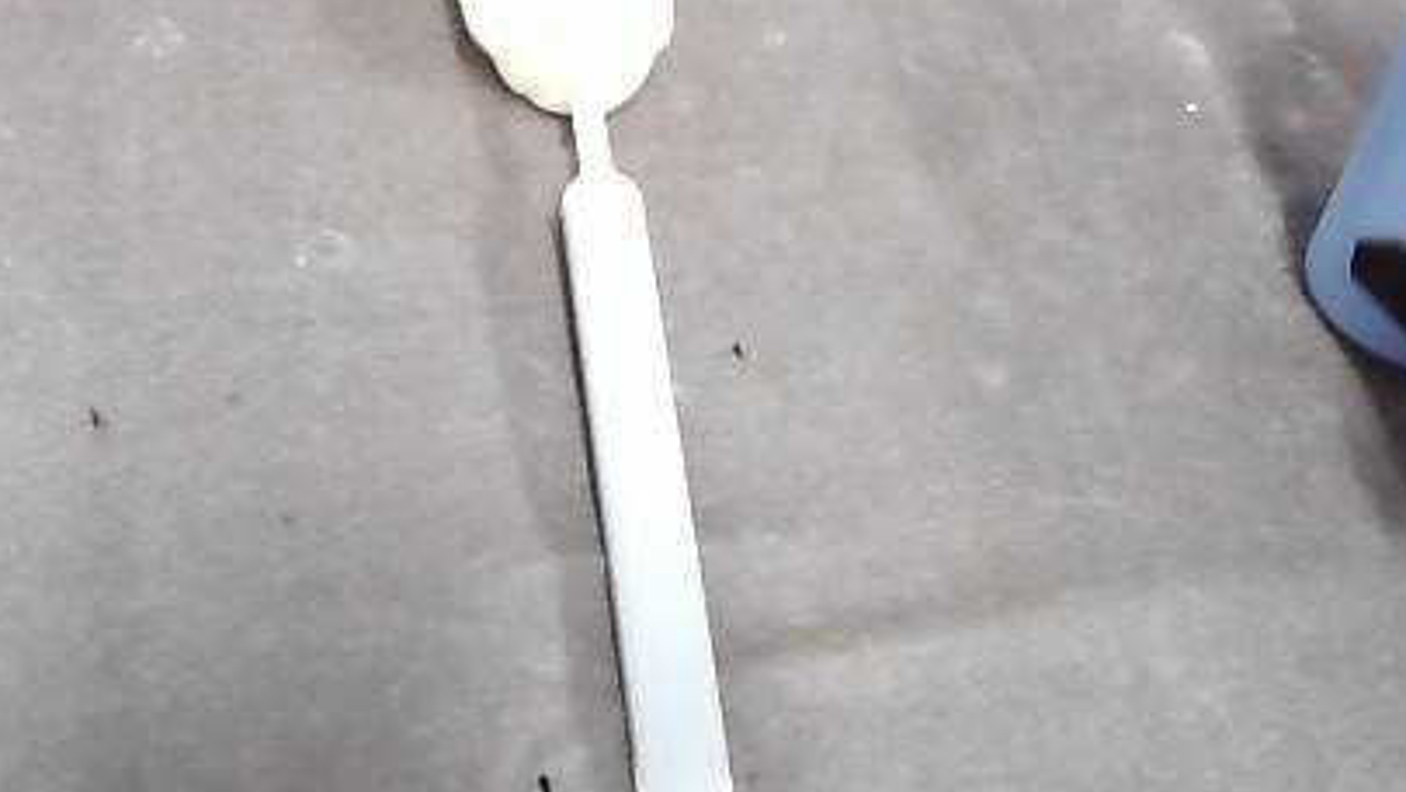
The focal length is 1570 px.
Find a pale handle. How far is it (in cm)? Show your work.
Pixel: (678, 748)
Edges: (606, 534), (691, 522)
Apparent size = sqrt((691 - 606)^2 + (534 - 522)^2) = 86 px
True size ≈ 1.8 cm
Distance from the camera = focal length * true size / apparent size = 1570 * 1.8 / 86 = 32.9 cm
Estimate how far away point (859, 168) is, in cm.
41.2
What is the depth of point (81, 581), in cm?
31.6
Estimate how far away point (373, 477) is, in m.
0.340
